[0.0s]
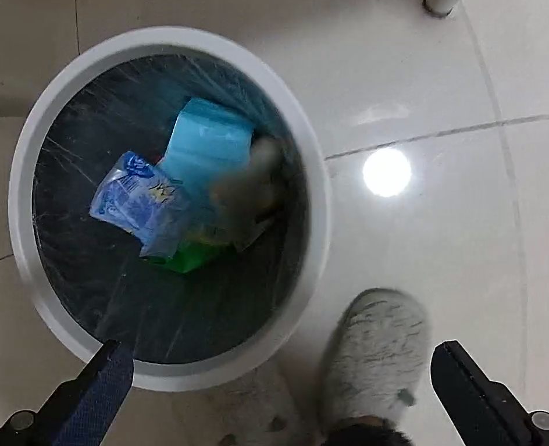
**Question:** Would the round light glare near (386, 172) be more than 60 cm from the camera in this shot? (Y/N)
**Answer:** N

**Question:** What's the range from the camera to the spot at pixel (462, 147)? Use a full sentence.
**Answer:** From the viewpoint of this photo, the spot at pixel (462, 147) is 31.0 cm away.

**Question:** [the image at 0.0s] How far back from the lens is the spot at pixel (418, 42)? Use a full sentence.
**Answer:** The spot at pixel (418, 42) sits 30.2 cm from the camera.

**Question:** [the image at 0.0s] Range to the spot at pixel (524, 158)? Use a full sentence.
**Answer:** Along the camera's viewing axis, the spot at pixel (524, 158) is 30.1 cm out.

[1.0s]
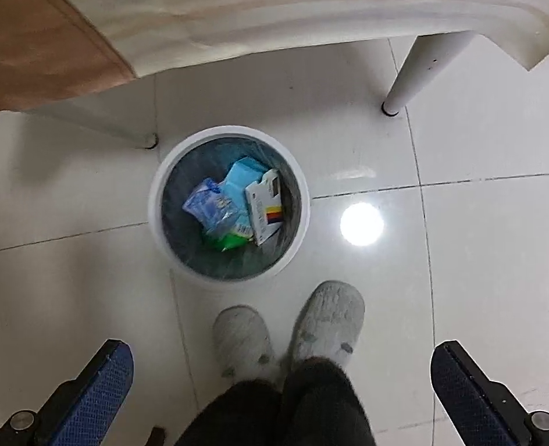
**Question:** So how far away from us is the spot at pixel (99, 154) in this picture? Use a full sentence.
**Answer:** The camera is separated from the spot at pixel (99, 154) by 80.0 cm.

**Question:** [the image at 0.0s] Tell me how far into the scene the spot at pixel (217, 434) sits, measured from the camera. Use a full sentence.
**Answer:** Judging by eye, the spot at pixel (217, 434) is 38.2 cm from the camera.

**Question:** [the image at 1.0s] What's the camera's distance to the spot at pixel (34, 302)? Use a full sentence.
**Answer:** The spot at pixel (34, 302) lies at roughly 80.7 cm from the camera.

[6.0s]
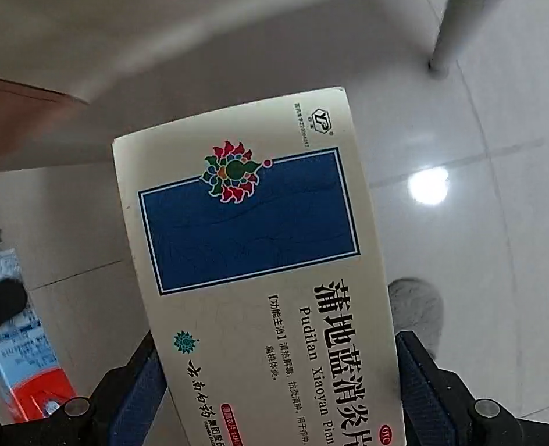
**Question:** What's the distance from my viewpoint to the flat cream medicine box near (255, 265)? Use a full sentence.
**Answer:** The camera's distance to the flat cream medicine box near (255, 265) comes out to 9.9 cm.

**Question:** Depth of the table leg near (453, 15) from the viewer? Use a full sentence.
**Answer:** The distance between the lens and the table leg near (453, 15) is 34.2 cm.

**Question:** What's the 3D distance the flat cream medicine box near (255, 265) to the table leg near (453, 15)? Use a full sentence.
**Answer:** The actual distance between the flat cream medicine box near (255, 265) and the table leg near (453, 15) is close to 42.3 cm.

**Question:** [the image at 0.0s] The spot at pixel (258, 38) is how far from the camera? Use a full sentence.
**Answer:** The distance between the lens and the spot at pixel (258, 38) is 32.0 cm.

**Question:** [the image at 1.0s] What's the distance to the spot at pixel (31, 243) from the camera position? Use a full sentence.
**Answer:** The spot at pixel (31, 243) is at a depth of 81.0 cm.

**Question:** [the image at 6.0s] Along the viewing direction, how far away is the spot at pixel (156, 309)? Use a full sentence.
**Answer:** The z-distance from the camera to the spot at pixel (156, 309) is 9.8 cm.

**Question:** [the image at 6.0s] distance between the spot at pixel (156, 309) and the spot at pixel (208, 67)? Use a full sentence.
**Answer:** distance from the spot at pixel (156, 309) to the spot at pixel (208, 67) is roughly 68.2 cm

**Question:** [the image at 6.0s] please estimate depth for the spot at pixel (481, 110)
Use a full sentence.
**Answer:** From the lens, the spot at pixel (481, 110) is about 54.8 cm away.

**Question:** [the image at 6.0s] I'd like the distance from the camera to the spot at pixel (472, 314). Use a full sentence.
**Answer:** From where the picture was taken, the spot at pixel (472, 314) is about 58.7 cm away.

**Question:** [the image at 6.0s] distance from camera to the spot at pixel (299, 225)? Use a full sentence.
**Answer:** From the lens, the spot at pixel (299, 225) is about 9.8 cm away.

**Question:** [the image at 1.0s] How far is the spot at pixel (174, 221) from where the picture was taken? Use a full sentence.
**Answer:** The spot at pixel (174, 221) lies at roughly 58.2 cm from the camera.

